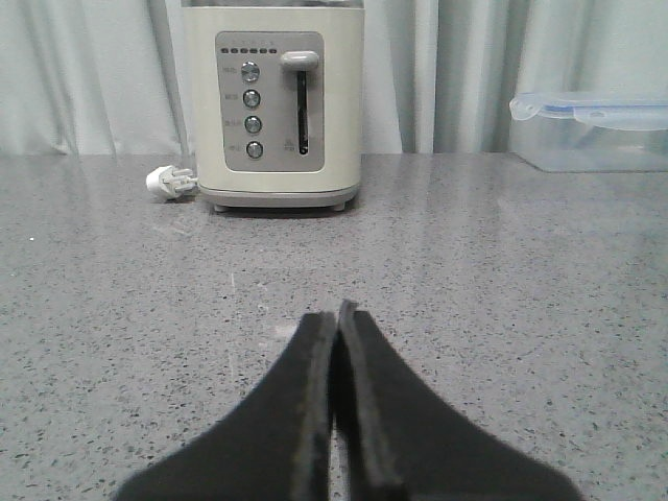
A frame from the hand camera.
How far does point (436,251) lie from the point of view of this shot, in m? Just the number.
0.388

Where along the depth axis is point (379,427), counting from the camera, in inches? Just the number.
2.7

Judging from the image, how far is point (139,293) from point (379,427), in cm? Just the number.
29.0

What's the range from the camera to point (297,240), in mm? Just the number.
407

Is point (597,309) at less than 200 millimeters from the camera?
No.

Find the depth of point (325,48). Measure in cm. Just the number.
39.7

